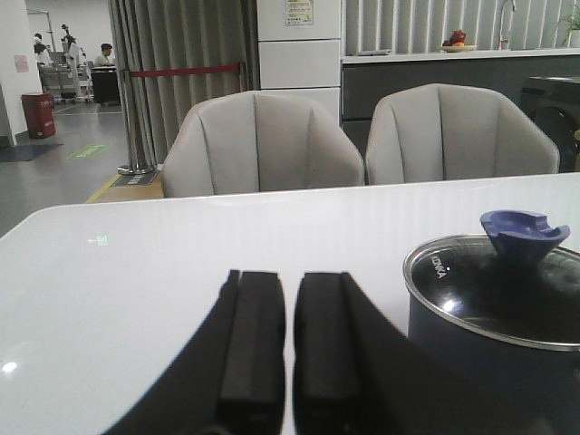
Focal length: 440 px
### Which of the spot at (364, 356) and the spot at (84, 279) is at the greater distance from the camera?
The spot at (84, 279)

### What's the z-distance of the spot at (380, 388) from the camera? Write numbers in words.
Three inches

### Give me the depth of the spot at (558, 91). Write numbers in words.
Eighty-four inches

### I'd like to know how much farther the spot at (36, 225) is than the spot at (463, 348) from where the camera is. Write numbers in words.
Eighteen inches

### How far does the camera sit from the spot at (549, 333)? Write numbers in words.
Eleven inches

